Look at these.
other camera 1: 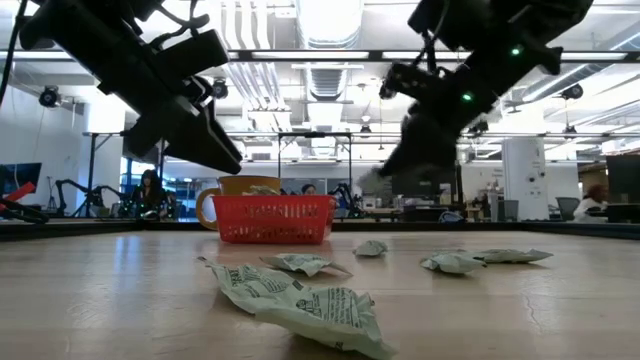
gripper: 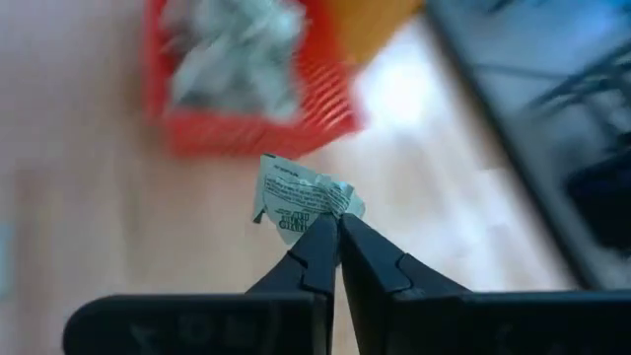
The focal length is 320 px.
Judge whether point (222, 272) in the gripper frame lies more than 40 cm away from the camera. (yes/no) no
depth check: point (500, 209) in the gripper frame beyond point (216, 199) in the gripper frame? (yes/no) yes
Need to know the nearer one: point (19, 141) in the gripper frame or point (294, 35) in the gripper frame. point (19, 141) in the gripper frame
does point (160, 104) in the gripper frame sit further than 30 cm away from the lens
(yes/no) no
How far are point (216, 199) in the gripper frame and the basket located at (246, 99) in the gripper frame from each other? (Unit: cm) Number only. 6.1
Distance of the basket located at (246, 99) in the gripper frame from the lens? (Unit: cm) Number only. 18.7
